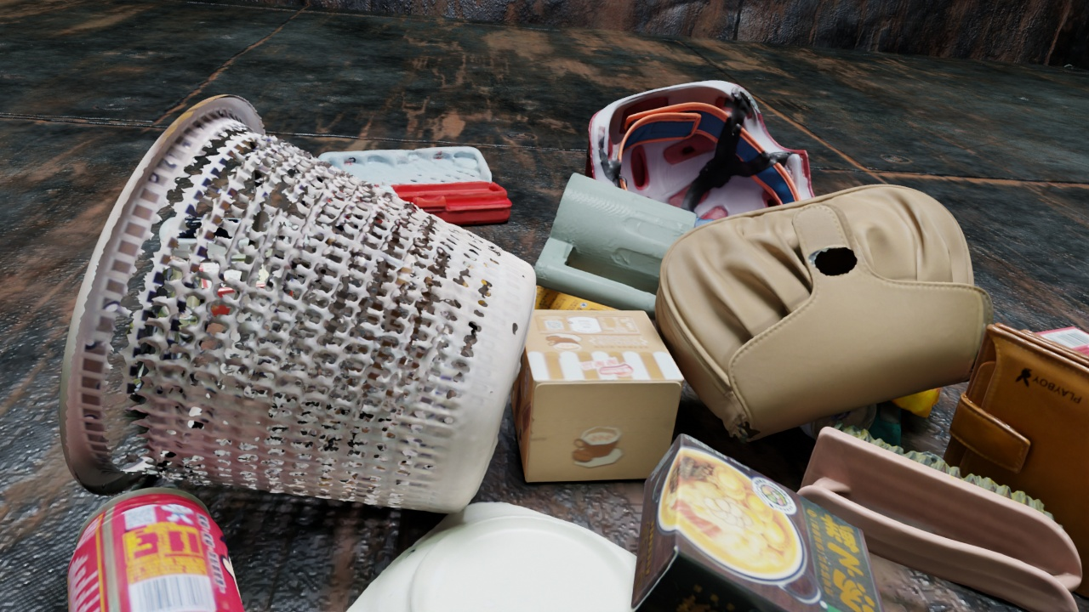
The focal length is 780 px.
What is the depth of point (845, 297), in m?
0.458
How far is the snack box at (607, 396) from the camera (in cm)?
51.6
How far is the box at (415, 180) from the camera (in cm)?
90.0
